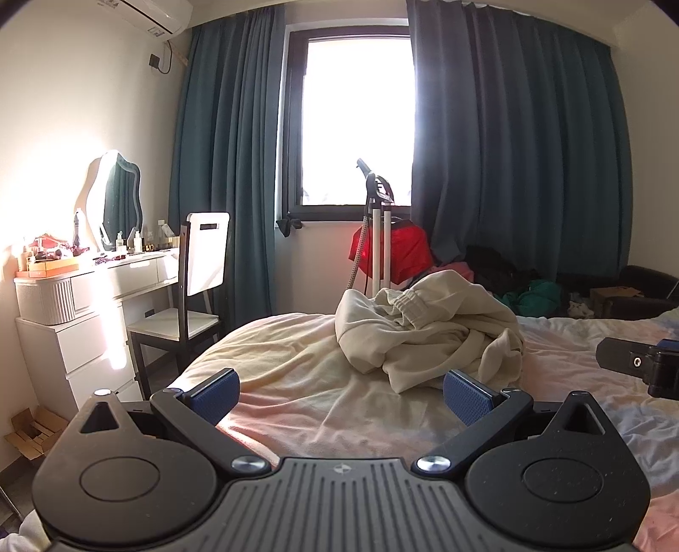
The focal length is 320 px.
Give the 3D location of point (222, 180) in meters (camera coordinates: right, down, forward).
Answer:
(-0.742, -0.710, 1.782)

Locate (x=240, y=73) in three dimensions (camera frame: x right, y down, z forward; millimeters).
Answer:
(-653, -1429, 1595)

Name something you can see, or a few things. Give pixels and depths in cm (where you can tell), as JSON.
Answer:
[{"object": "red bag", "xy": [397, 255], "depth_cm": 144.3}, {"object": "crumpled cream sweatshirt", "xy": [428, 330], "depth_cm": 51.8}, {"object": "white chair", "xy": [191, 292], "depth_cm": 124.9}, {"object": "garment steamer", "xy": [380, 238]}, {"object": "bed", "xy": [304, 383], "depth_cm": 48.3}]

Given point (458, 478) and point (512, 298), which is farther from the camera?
point (512, 298)

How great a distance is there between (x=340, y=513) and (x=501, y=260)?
1.706 meters

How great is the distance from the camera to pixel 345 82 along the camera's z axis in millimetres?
1712

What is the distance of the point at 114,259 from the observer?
1051mm

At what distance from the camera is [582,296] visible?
1.468m

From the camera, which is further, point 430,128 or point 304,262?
point 304,262

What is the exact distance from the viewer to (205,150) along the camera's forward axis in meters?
1.736

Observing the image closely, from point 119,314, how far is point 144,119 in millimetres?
1235

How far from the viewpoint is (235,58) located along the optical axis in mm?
1582

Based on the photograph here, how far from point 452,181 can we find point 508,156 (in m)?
0.397

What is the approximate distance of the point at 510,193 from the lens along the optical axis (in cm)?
156.0

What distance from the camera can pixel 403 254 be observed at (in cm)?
143.6

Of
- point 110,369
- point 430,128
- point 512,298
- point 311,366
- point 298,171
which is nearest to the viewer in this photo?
point 311,366

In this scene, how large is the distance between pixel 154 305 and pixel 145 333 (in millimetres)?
495

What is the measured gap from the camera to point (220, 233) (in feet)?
4.516
